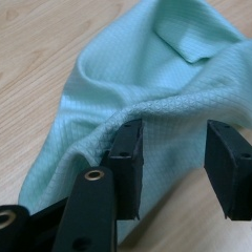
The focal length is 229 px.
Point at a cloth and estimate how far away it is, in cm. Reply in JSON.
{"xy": [182, 67], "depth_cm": 16.9}
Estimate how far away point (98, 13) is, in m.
0.20
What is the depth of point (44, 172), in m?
0.11
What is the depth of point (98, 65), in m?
0.13
